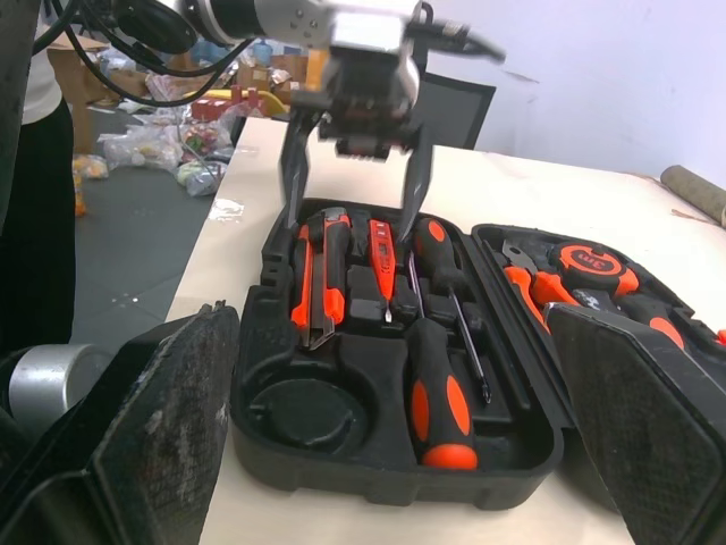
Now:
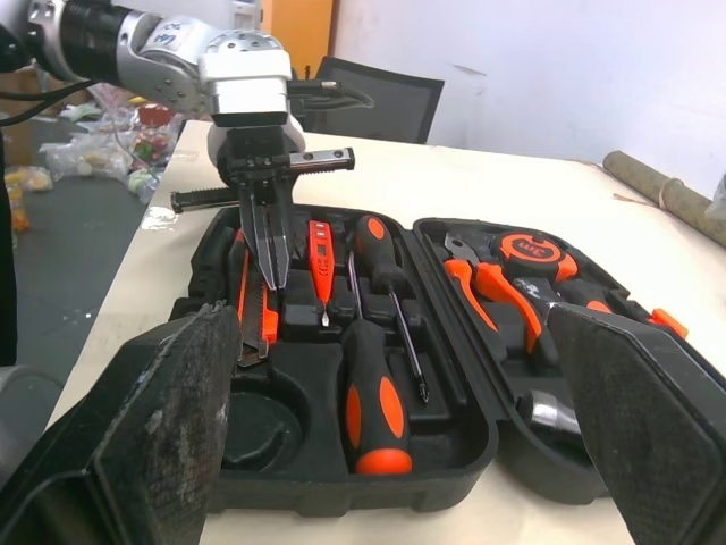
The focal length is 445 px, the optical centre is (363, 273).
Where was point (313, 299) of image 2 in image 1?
[377, 295]
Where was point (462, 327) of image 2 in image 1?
[523, 333]
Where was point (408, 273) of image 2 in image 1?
[469, 276]
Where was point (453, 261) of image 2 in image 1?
[511, 268]
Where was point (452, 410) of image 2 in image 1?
[514, 414]
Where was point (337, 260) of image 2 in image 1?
[397, 260]
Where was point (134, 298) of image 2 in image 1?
[205, 283]
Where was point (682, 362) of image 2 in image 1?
on the gripper
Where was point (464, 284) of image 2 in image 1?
[524, 291]
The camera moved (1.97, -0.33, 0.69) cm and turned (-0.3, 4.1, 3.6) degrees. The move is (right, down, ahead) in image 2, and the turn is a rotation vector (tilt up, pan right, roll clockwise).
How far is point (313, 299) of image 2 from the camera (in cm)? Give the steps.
Same point in image 1: (377, 295)
Lens distortion: small
Without the rotation = (377, 295) rotated by (0.3, -4.1, -3.6) degrees = (346, 293)
Shift in x = 346 − 313 = 33 px
Pixels from centre = 346 − 363 = -17 px
Depth = (focal length × move right − pixels from centre × move ahead) / shift = (445 × 1.97 − (-17) × 0.69) / 33 = (876.65 − (-11.73)) / 33 = 888.38 / 33 = 26.9 cm
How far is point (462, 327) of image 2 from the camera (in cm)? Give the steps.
Same point in image 1: (523, 333)
Lens distortion: small
Without the rotation = (523, 333) rotated by (0.3, -4.1, -3.6) degrees = (491, 320)
Shift in x = 491 − 462 = 29 px
Pixels from centre = 491 − 363 = 128 px
Depth = (focal length × move right − pixels from centre × move ahead) / shift = (445 × 1.97 − 128 × 0.69) / 29 = (876.65 − 88.32) / 29 = 788.33 / 29 = 27.2 cm
